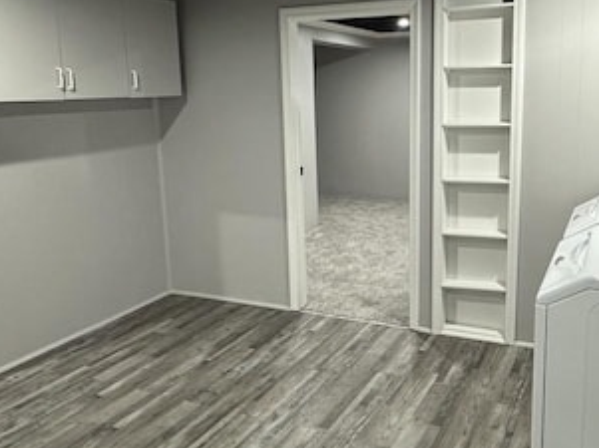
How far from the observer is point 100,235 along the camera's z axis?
13.9ft

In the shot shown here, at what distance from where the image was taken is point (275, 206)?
168 inches

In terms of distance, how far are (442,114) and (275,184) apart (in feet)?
4.36

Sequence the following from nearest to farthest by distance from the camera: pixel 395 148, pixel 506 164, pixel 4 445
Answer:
pixel 4 445, pixel 506 164, pixel 395 148

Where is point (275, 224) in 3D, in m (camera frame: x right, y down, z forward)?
(-0.15, -0.01, 4.30)

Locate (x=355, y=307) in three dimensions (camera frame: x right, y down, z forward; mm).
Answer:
(430, 604, 4389)

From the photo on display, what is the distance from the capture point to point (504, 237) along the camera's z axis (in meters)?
3.53

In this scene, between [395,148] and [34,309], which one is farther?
[395,148]

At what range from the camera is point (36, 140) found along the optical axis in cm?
378

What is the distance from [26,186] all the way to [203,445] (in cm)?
194

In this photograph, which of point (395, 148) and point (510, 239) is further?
point (395, 148)

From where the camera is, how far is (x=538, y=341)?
6.45 feet

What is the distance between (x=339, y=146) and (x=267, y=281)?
473 centimetres

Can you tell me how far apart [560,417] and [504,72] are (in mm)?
2164

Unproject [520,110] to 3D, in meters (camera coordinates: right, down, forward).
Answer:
(1.28, -0.66, 3.27)

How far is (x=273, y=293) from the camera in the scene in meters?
4.42

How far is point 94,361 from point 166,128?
175 cm

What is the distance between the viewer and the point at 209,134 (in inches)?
174

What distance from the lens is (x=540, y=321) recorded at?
195 cm

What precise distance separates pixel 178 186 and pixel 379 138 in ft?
14.4

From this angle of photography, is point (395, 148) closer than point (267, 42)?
No

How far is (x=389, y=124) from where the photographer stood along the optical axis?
8.24 meters

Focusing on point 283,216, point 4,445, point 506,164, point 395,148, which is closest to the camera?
point 4,445
